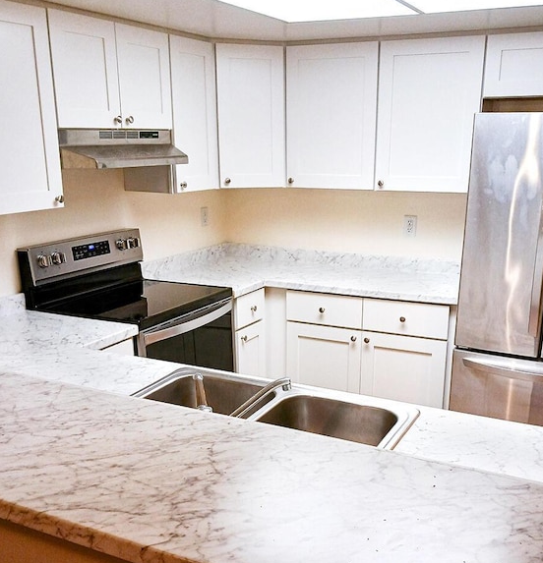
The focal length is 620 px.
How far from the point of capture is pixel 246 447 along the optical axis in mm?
1053

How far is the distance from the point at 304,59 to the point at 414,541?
9.94ft

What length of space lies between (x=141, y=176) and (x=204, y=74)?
2.10ft

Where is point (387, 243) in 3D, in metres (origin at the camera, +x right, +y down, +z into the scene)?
(0.70, -0.23, 3.73)

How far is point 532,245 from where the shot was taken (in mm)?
2592

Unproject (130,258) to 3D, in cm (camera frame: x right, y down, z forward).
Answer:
(-76, -12, 333)

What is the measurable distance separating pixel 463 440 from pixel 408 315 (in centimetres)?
179

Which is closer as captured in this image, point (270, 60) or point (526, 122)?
point (526, 122)

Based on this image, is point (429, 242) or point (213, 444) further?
point (429, 242)

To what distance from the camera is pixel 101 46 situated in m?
2.64

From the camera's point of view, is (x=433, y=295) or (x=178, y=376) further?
(x=433, y=295)

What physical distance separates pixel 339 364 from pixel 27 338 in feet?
5.47

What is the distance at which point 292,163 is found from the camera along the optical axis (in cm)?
355

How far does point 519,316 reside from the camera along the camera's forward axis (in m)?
2.69

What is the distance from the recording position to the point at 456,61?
10.0 ft

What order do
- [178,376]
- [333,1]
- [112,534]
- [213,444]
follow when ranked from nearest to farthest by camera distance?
[112,534] < [213,444] < [178,376] < [333,1]

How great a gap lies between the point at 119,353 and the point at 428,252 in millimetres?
1979

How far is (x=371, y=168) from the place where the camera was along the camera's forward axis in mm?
3347

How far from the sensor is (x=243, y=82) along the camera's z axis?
3.40 m

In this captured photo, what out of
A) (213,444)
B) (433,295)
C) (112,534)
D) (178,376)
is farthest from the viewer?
(433,295)

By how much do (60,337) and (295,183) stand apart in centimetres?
173

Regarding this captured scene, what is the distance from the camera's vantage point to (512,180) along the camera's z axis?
2.59 metres

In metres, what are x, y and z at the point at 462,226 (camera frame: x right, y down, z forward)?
(1.09, -0.31, 3.51)
